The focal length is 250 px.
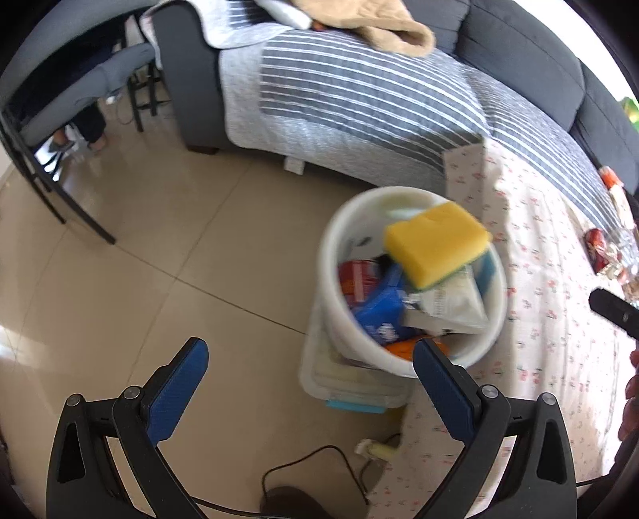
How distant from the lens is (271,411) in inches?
15.80

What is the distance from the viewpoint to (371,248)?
1.014 ft

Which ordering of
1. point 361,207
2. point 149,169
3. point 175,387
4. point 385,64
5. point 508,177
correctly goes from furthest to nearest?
point 149,169
point 385,64
point 508,177
point 361,207
point 175,387

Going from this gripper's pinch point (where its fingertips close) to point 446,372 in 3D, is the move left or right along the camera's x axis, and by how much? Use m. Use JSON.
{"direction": "right", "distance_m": 0.049}

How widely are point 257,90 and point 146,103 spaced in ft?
3.065

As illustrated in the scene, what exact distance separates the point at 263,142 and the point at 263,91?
13.8 centimetres

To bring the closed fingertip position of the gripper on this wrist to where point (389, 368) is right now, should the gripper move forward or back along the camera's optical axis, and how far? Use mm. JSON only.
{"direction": "forward", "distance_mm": 35}

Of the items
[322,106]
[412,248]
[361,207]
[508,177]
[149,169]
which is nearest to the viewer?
[412,248]

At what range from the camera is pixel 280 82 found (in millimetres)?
372

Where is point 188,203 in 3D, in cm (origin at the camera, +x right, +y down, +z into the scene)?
(-32.7, -17.6, 57.4)

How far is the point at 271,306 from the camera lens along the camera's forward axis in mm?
486

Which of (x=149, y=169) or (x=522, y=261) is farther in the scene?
(x=149, y=169)

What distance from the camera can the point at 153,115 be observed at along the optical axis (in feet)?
2.578

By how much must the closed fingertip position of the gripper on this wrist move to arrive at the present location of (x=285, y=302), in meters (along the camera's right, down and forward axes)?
(-0.055, 0.030, 0.361)

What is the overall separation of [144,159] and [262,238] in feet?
1.903

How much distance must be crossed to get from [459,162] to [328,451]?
581mm

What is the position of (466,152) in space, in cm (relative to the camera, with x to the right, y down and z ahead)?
(27.0, -20.7, 33.2)

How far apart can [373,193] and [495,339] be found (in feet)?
0.627

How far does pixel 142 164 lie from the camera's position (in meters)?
0.637

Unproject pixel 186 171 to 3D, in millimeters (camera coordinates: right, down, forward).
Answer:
(-376, -294, 623)

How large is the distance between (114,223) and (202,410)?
22.26 inches

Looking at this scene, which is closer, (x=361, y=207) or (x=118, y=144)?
(x=361, y=207)

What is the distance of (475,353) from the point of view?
0.541 feet

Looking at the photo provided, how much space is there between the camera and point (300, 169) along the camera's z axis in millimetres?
567

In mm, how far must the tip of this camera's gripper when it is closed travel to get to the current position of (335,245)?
95

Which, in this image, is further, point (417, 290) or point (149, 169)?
point (149, 169)

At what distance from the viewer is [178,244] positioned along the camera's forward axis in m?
0.524
